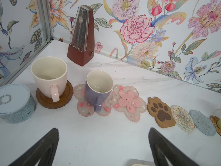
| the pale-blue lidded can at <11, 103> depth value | 19.4 cm |
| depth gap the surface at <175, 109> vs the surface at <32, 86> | 15.2 cm |
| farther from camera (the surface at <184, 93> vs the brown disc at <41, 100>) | the surface at <184, 93> |
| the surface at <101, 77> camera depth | 32.5 cm |
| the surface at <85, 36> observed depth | 34.7 cm |
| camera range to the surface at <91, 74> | 29.8 cm |
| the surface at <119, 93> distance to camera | 39.5 cm |
